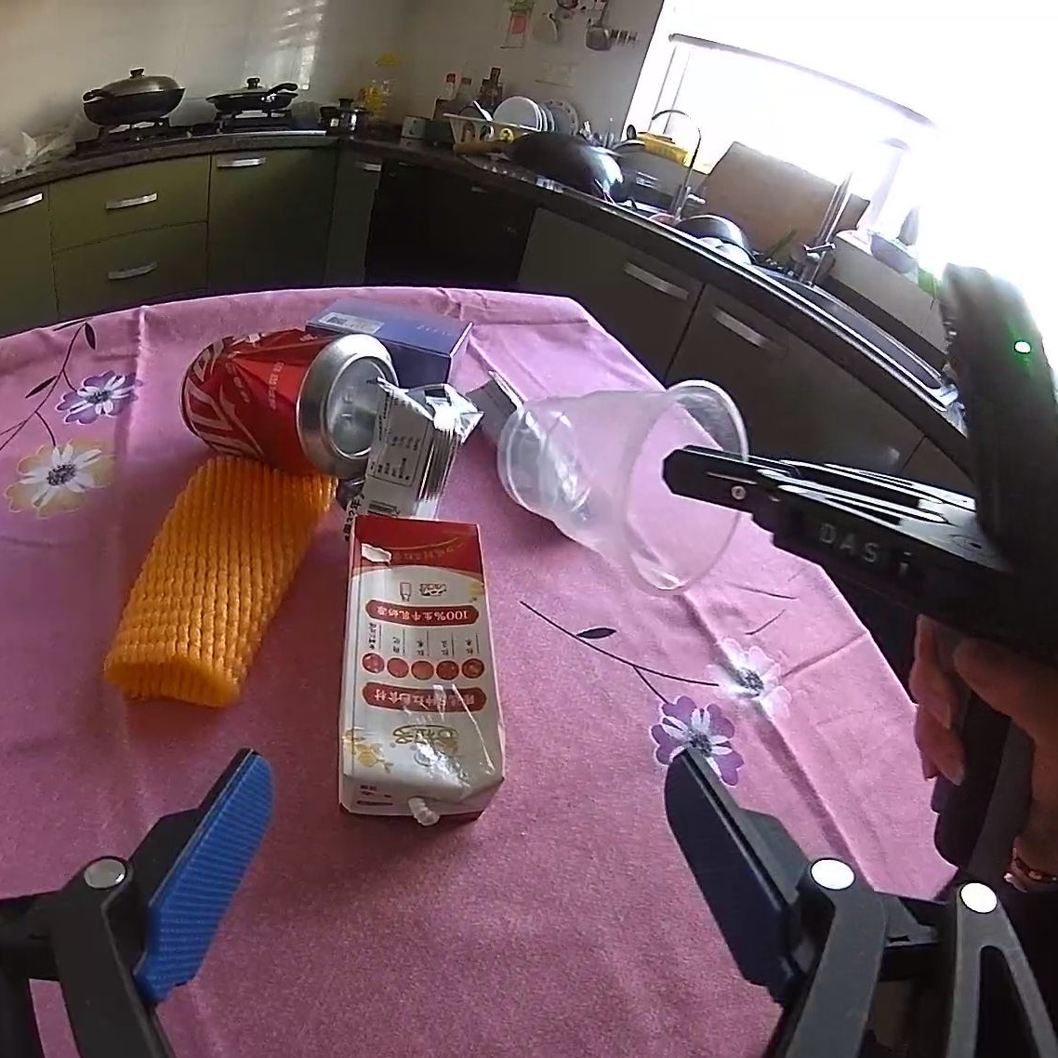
1. How far does the blue box lie from the point of view of this shot (inches)?
10.1 inches.
2. Camera distance of the carton located at [417, 711] (inches)?
7.2 inches.
3. how far is the blue box located at [423, 346] from the carton located at [417, 711] in real life
Report lengths in inches.
6.9 inches.
